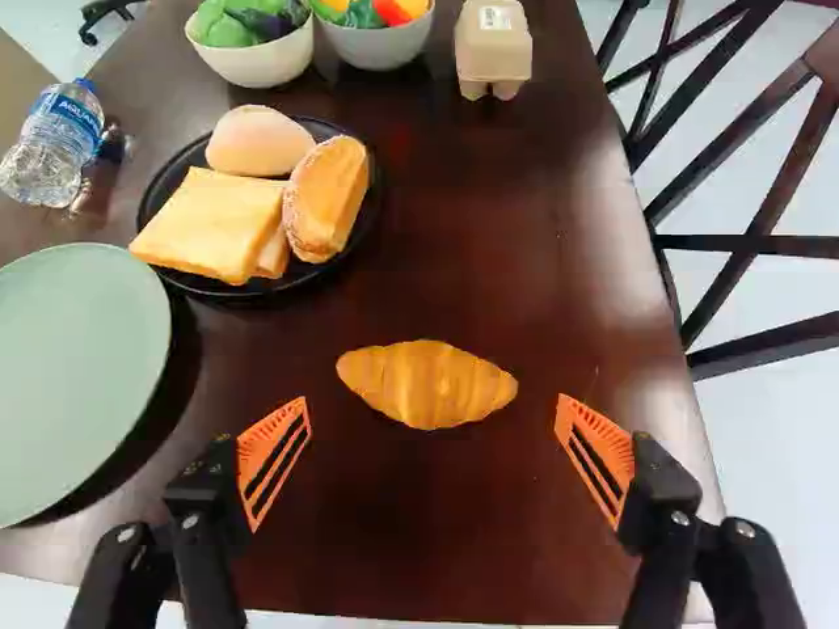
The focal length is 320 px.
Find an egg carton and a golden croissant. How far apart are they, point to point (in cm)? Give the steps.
Egg carton: at (493, 46), depth: about 37.5 cm
Golden croissant: at (428, 384), depth: about 22.6 cm
Gap in the image plane: about 39.3 cm
Depth gap = 37.5 - 22.6 = 14.9 cm
Straight-line distance = sqrt(gap in the image plane^2 + depth gap^2) = sqrt(39.3^2 + 14.9^2) = 42.0 cm
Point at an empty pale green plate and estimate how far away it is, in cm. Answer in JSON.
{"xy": [72, 374], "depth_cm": 26.3}
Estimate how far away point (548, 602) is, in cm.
21.1
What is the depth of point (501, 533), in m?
0.227
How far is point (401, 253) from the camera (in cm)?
32.4
